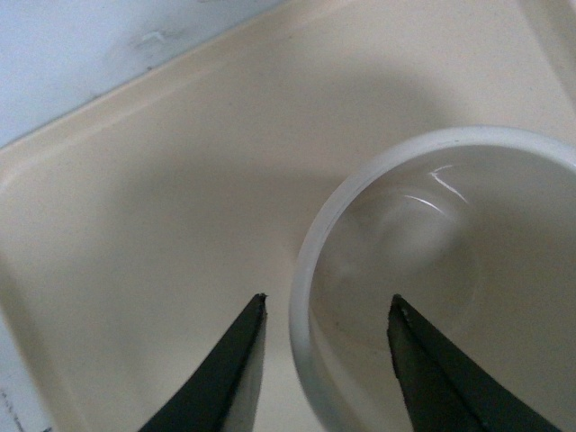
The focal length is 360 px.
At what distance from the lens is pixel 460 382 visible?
0.068 metres

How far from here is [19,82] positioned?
0.603 feet

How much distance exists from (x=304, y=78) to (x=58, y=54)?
128 mm

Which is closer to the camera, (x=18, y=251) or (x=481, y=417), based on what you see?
(x=481, y=417)

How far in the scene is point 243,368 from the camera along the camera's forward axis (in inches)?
2.81

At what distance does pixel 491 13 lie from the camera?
0.174 meters

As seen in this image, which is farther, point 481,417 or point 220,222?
point 220,222

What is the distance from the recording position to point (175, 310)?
6.85 inches

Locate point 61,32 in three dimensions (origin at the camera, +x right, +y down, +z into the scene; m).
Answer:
(-0.117, -0.098, 0.185)

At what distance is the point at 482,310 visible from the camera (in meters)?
0.156

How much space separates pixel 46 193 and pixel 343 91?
15.7cm

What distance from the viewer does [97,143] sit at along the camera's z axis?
0.587ft

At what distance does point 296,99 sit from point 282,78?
13 mm

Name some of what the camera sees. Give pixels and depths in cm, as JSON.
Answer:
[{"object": "plate", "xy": [163, 207], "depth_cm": 17.6}]

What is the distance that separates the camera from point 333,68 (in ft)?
0.578

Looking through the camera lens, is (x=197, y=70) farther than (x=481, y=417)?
Yes

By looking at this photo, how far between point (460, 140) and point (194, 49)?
5.40 inches

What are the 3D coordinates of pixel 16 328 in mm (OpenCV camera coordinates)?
(-135, 53, 177)
